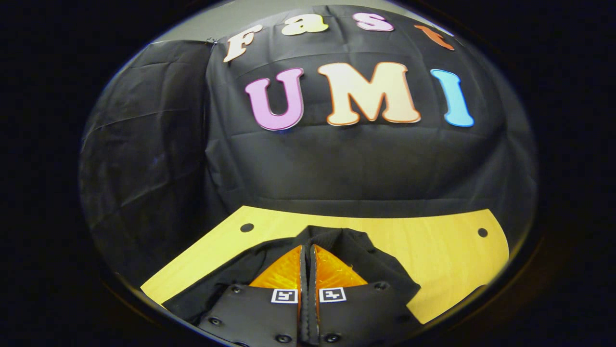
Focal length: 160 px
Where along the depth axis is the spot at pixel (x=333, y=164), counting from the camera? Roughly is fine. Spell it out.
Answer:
sixty-one centimetres
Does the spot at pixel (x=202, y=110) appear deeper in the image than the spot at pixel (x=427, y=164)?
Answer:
yep
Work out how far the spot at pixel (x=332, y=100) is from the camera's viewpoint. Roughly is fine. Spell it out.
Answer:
fifty centimetres
